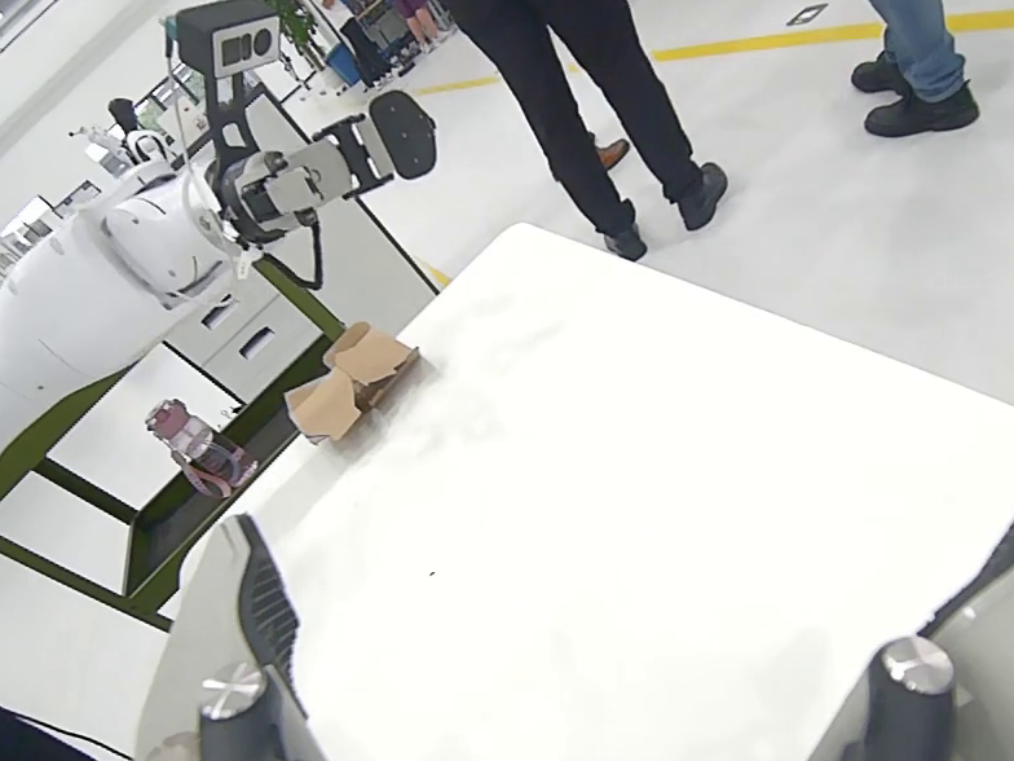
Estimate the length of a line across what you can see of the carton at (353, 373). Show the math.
Actual size ≈ 13.6 cm
Edges: (300, 431), (388, 337)
Size in the image = sqrt((388 - 300)^2 + (431 - 337)^2) = 129 px
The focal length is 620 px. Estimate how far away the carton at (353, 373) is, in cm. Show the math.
Distance from the camera = focal length * actual size / size in the image = 620 * 13.6 / 129 = 65.4 cm
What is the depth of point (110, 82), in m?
4.382
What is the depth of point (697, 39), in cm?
252.4
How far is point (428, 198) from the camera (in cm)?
300.0
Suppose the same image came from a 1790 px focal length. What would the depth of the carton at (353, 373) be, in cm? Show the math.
Distance from the camera = focal length * actual size / size in the image = 1790 * 13.6 / 129 = 188.7 cm
